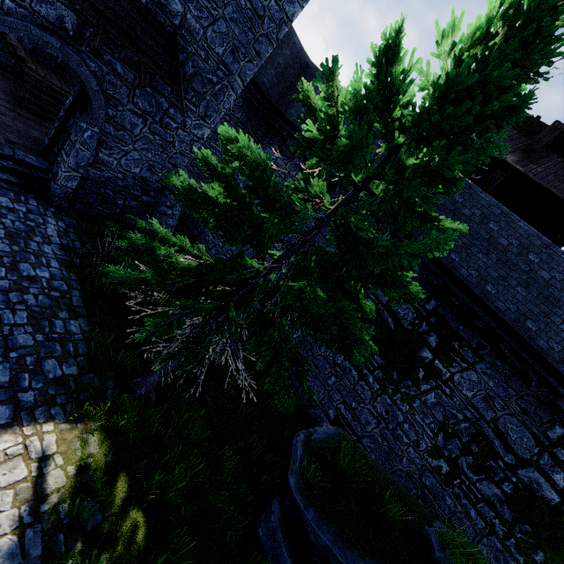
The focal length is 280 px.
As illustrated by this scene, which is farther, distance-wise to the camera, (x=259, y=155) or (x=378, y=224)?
(x=378, y=224)

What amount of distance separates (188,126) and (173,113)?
0.71 metres

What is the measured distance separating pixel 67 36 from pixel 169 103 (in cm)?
289

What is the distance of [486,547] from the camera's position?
899 centimetres

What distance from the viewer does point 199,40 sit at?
8547 mm

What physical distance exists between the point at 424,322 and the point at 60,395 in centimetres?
1093

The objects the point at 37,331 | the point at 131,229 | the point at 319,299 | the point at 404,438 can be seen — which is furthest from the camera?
the point at 131,229

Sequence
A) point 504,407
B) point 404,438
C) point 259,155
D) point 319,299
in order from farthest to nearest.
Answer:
point 404,438, point 504,407, point 319,299, point 259,155

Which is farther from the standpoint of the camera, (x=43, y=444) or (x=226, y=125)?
(x=43, y=444)

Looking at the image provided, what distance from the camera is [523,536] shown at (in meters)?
8.62

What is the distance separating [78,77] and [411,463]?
16.8 metres

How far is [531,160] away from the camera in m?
9.85

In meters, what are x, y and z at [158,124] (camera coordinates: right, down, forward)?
(-4.27, -5.42, 9.72)

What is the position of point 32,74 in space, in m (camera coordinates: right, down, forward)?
(-9.98, -8.29, 11.27)

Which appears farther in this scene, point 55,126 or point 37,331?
point 55,126

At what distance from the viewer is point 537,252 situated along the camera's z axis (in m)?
8.85

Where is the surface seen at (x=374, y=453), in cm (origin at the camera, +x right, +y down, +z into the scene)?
(355, 660, 1086)

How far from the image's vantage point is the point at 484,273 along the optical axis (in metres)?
9.44

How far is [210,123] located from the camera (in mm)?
10719

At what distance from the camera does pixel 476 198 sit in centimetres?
980

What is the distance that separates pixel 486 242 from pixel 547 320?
2913 mm

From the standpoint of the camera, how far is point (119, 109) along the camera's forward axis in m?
8.76

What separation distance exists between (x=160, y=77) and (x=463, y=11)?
7.75 meters
